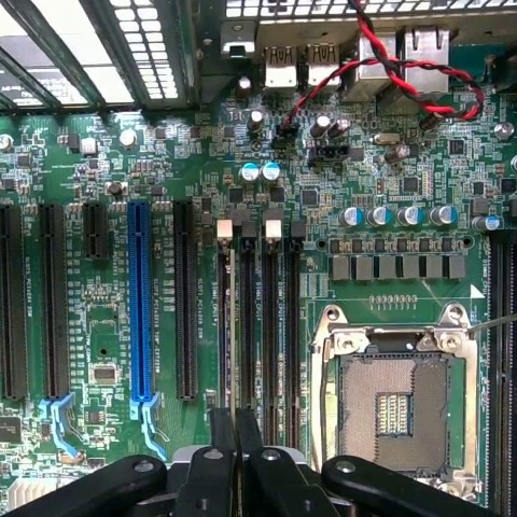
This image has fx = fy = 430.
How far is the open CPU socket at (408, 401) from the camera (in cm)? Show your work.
Actual span ≈ 7.6 cm
Edges: (312, 403), (476, 401)
Span in the image = sqrt((476 - 312)^2 + (403 - 401)^2) = 164 px
Depth = focal length * actual span / span in the image = 430 * 7.6 / 164 = 19.9 cm
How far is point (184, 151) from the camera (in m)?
0.20
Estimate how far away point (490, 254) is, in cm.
19.3
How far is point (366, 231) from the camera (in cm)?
19.5
